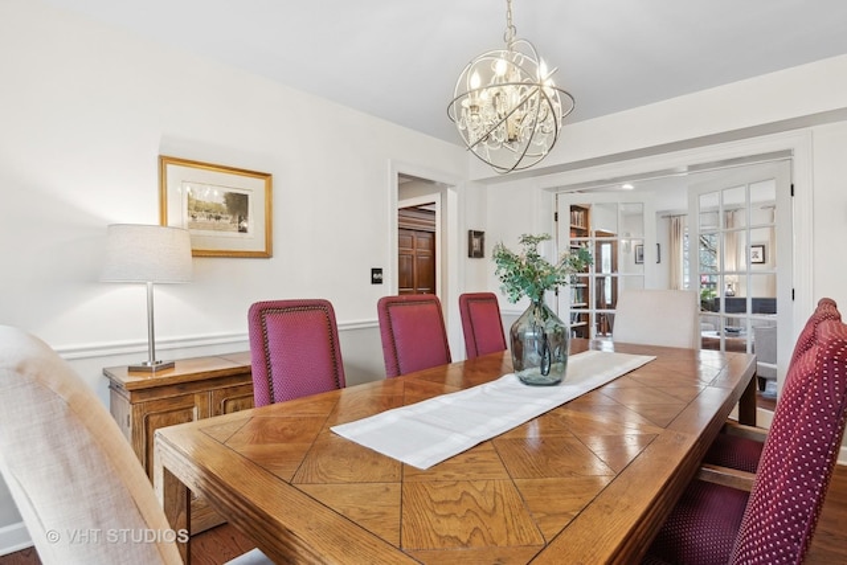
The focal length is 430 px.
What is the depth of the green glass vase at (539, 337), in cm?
153.9
